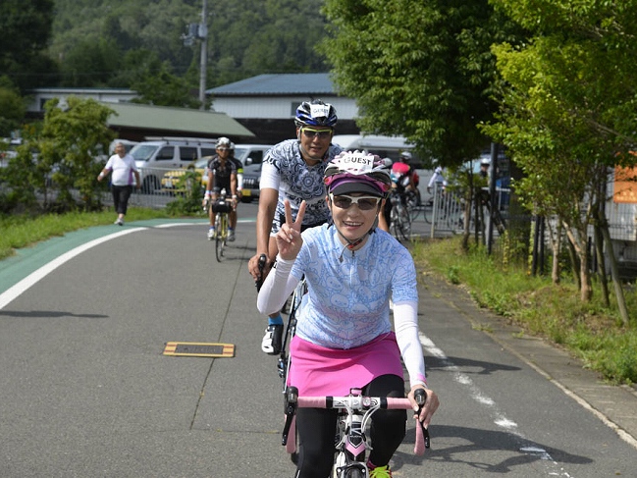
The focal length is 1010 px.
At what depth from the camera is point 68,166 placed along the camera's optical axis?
2595cm

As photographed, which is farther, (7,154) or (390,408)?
(7,154)

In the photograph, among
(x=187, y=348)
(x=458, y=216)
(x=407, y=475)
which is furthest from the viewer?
(x=458, y=216)

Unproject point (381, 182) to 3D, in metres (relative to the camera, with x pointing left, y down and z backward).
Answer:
(-0.26, -0.24, -4.19)

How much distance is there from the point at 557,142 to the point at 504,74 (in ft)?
3.55

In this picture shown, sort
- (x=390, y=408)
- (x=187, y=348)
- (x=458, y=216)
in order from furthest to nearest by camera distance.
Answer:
(x=458, y=216), (x=187, y=348), (x=390, y=408)

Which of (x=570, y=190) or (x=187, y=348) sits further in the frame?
(x=570, y=190)

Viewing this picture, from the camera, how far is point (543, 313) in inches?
470

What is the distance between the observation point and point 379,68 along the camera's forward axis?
19.5 metres

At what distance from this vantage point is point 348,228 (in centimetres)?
420

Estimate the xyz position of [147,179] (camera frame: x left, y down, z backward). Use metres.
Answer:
(4.92, -1.73, -29.26)

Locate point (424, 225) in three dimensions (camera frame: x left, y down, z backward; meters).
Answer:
(-3.14, -0.41, -30.07)

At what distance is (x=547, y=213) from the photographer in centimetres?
1256

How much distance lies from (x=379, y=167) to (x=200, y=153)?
113 ft

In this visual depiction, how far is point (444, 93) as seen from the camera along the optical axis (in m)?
17.9

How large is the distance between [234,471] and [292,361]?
4.86ft

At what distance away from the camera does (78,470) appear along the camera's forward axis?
18.1 ft

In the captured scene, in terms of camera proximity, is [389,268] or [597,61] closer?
[389,268]

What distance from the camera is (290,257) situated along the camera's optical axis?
3979mm

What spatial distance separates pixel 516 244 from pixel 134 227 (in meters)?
9.25

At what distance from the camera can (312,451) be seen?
4016 millimetres

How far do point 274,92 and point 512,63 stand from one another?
59.1 meters

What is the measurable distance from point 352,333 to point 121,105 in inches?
2149
